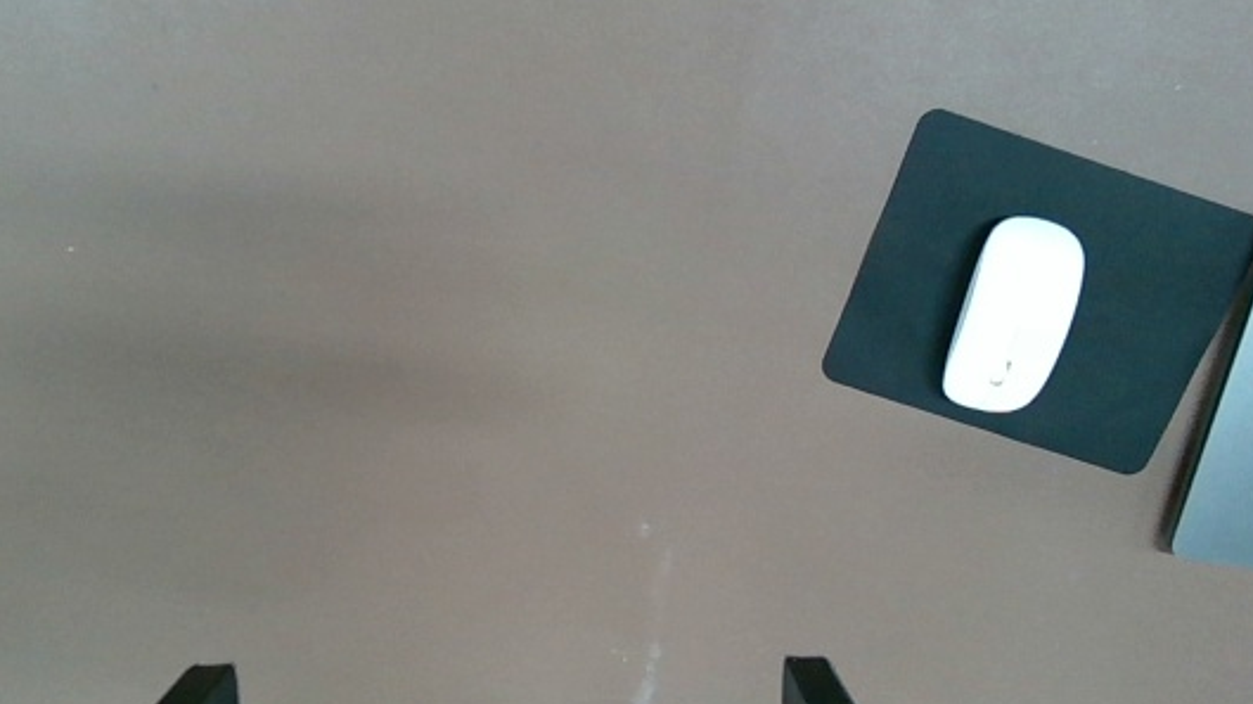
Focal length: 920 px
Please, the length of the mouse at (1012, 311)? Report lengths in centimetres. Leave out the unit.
11.1
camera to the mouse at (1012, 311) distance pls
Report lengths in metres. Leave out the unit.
0.499
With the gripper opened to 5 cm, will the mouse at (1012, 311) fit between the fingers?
no
